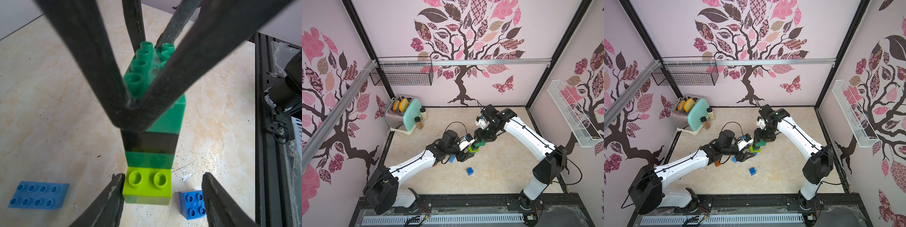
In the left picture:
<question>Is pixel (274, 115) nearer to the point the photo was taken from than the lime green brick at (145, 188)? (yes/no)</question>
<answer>No.</answer>
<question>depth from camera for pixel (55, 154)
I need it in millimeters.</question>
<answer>249 mm.</answer>
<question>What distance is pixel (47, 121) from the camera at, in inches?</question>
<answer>10.9 in.</answer>
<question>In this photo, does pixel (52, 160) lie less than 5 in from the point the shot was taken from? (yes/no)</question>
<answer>No.</answer>
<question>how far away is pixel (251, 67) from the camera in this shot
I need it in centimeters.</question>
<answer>38.3 cm.</answer>
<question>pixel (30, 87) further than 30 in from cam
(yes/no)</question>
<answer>No.</answer>
